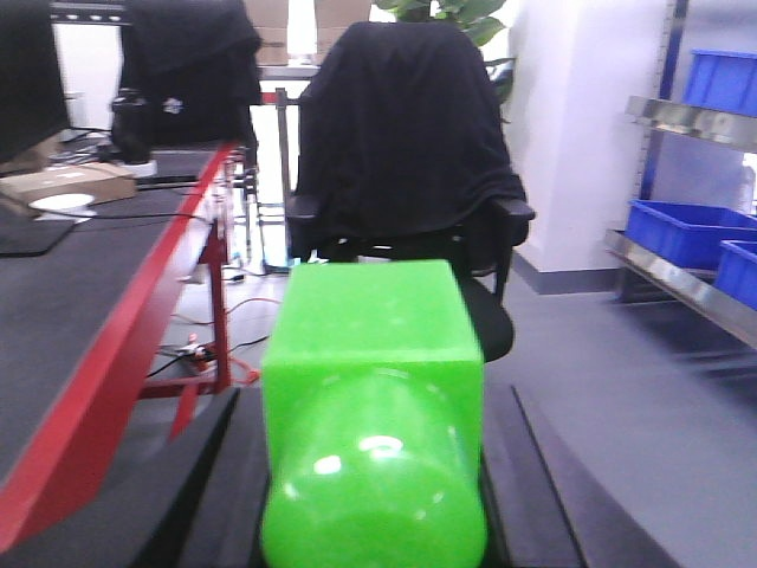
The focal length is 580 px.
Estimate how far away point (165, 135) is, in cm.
185.5
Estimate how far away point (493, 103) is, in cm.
166.7
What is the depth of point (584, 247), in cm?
249.9
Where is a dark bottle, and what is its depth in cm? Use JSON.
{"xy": [129, 124], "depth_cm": 143.2}
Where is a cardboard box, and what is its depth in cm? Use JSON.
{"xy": [65, 184], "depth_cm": 119.8}
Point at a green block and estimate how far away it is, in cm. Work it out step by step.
Pixel: (368, 331)
Edge pixels: (264, 414), (481, 414)
Apparent span = 481 - 264 = 217 px
Real span ≈ 3.2 cm
Distance from the camera = focal length * real span / apparent span = 580 * 3.2 / 217 = 8.6 cm
